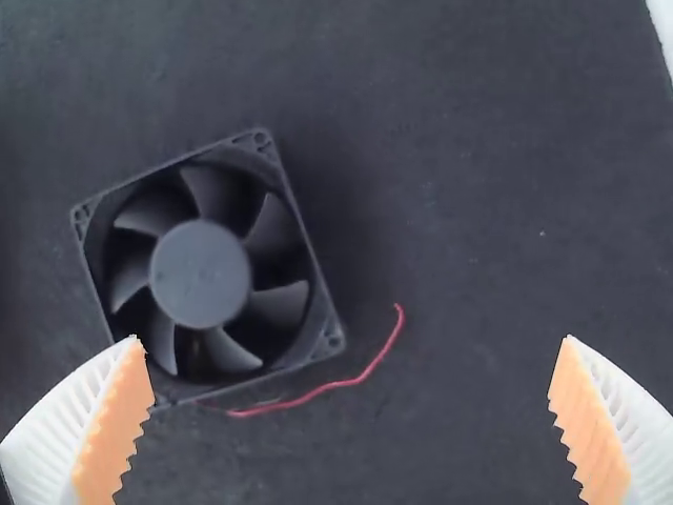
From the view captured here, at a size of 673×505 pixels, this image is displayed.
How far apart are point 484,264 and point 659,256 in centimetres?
9.5

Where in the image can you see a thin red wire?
(338, 384)

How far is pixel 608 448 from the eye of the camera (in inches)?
3.64

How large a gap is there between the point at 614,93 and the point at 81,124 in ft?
0.854

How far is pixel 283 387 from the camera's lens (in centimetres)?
25.2

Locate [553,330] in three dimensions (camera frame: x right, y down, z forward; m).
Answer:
(0.096, 0.030, 0.250)

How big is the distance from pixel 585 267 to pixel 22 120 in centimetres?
28.8

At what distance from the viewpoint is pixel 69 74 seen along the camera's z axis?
0.245 meters

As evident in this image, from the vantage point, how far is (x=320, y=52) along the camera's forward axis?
24.5cm

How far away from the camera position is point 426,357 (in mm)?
250

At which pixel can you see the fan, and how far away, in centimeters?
(204, 274), 22.3 centimeters

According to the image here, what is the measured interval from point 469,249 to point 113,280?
0.505 feet

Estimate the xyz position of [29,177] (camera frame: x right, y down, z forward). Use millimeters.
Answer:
(-158, -44, 247)

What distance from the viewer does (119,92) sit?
0.805 feet

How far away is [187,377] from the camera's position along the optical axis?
22.7 cm

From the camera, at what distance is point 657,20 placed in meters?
0.240
